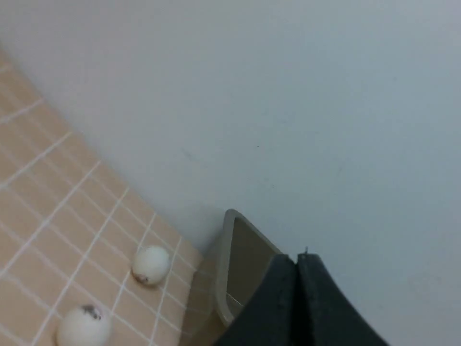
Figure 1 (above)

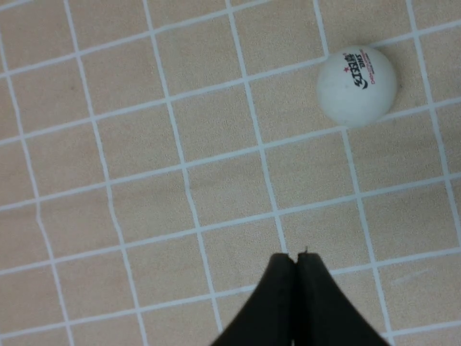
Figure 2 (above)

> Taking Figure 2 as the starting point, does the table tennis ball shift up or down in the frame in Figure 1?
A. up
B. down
B
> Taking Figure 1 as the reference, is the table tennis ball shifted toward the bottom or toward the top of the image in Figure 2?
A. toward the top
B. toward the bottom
A
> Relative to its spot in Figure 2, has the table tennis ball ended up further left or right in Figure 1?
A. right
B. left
B
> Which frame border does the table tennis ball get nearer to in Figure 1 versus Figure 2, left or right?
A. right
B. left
B
